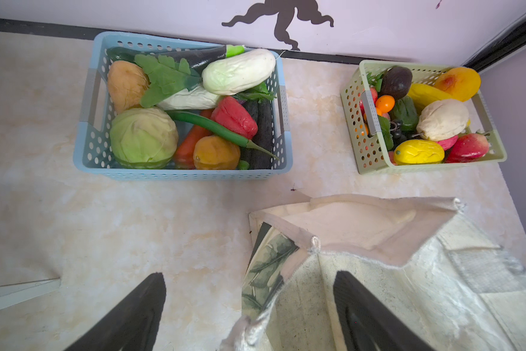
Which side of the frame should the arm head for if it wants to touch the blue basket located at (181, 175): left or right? Left
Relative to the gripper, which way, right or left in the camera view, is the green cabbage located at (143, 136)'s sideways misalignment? Left
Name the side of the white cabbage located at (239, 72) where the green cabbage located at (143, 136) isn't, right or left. Right
